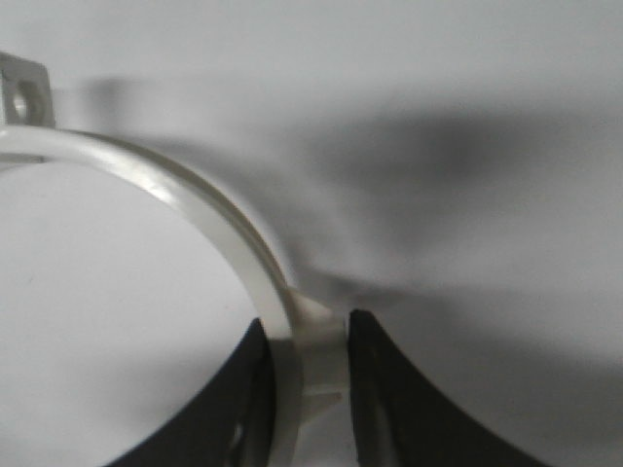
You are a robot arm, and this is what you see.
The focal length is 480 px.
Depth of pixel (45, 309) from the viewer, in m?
approx. 0.143 m

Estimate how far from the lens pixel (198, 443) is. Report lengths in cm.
approx. 6.6 cm

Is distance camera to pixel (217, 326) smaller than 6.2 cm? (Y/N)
N

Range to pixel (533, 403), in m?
approx. 0.136 m

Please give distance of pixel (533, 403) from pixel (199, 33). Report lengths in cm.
approx. 13.9 cm

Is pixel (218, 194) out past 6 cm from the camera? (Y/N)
Y

